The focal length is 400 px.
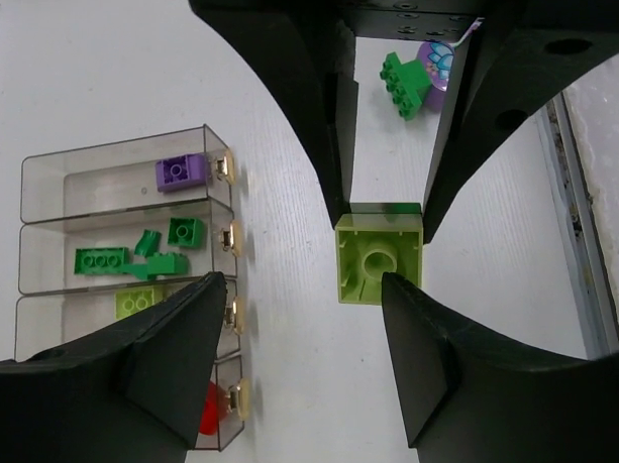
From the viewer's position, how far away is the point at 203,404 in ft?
0.412

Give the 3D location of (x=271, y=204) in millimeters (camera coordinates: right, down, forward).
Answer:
(-44, -31, 453)

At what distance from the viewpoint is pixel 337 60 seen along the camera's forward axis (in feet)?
0.400

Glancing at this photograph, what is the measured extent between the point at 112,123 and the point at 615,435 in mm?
570

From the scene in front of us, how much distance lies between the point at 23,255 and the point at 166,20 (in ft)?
1.111

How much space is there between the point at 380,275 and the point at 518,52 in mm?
95

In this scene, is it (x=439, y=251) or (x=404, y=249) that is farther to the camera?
(x=439, y=251)

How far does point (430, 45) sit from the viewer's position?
0.406 m

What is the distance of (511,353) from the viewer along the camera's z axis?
72 mm

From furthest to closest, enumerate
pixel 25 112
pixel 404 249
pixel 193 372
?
pixel 25 112
pixel 404 249
pixel 193 372

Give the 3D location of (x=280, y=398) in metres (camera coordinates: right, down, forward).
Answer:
(-0.031, 0.178, 0.415)

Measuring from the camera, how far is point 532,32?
7.2cm

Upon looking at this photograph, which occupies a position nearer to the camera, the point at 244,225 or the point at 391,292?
the point at 391,292

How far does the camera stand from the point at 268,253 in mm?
444

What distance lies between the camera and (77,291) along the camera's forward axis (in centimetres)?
40.9

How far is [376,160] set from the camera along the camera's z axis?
1.442 ft

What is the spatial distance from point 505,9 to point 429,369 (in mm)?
79

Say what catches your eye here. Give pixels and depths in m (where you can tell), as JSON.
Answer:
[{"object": "lime brick", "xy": [137, 302]}, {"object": "purple brick", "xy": [182, 172], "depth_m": 0.454}]
